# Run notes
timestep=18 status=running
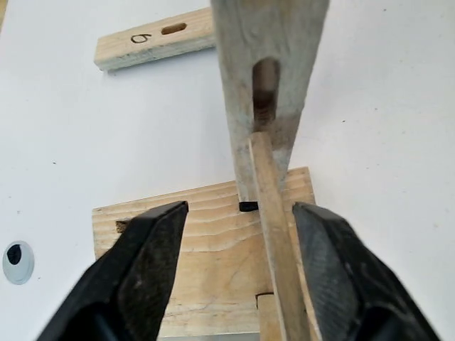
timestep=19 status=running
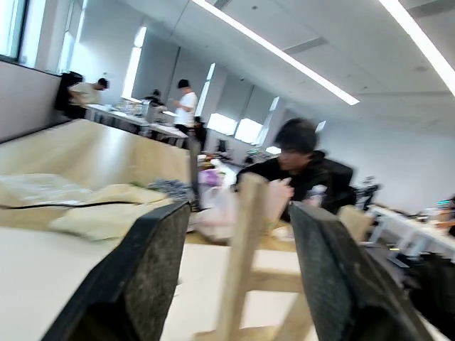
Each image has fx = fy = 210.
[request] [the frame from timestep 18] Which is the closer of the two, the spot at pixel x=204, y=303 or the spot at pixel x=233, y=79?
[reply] spot at pixel x=233, y=79
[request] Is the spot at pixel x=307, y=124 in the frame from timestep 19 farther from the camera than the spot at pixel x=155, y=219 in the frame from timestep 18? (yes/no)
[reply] Yes
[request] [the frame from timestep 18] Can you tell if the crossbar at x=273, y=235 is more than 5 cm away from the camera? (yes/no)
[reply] Yes
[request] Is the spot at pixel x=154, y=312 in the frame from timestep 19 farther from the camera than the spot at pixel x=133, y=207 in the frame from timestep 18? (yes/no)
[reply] No
